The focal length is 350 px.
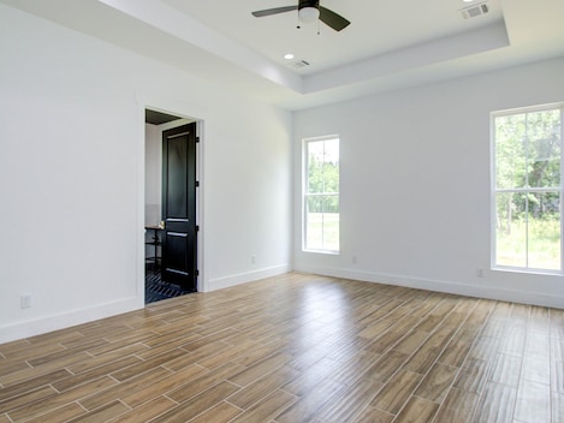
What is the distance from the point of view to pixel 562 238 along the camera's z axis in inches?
166

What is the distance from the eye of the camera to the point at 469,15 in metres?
3.68

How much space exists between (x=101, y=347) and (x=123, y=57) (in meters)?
3.05

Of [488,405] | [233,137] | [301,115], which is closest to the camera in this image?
[488,405]

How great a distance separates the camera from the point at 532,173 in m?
4.42

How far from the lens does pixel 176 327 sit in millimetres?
3520

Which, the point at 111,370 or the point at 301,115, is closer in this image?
the point at 111,370

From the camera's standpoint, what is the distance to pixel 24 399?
222cm

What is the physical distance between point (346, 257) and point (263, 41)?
3.56 meters

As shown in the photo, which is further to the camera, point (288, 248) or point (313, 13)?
point (288, 248)

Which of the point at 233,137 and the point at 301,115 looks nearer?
the point at 233,137

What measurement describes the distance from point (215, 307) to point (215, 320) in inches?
19.4

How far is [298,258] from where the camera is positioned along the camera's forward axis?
6.49m

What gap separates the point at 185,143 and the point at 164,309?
94.8 inches

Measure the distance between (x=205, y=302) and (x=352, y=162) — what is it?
10.5 feet

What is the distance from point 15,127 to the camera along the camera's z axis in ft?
10.1

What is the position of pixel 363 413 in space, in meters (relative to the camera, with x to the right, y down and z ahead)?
(0.47, 1.17, 2.09)

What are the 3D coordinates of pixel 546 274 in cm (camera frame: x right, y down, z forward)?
(314, 74, 427)

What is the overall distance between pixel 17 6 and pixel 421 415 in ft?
14.6

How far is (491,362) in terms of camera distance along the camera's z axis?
2787mm

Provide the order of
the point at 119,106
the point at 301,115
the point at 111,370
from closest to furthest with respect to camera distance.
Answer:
1. the point at 111,370
2. the point at 119,106
3. the point at 301,115

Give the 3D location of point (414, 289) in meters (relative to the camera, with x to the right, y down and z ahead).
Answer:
(1.91, 1.11, 5.16)

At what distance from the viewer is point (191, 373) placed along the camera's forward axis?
2.58 meters
